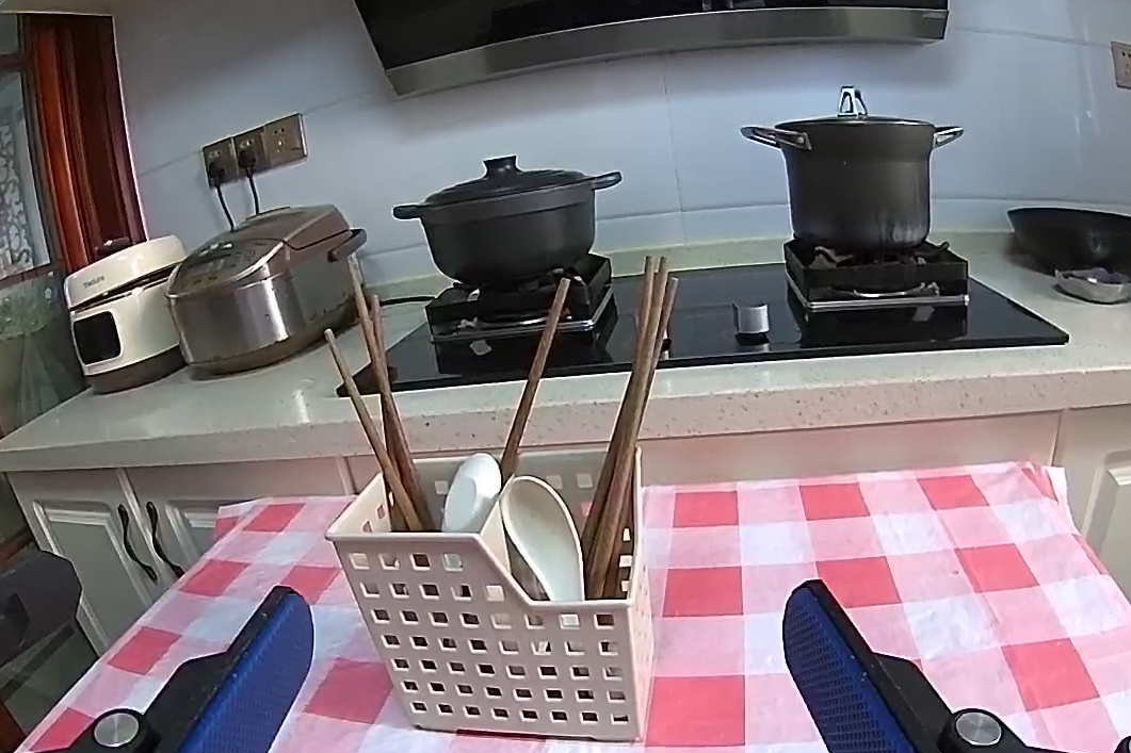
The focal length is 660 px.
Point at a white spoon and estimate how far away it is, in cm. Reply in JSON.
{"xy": [543, 533], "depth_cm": 34.0}
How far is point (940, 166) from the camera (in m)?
0.934
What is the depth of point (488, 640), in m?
0.322
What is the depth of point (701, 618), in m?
0.431
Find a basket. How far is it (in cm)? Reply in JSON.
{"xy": [478, 657], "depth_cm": 33.0}
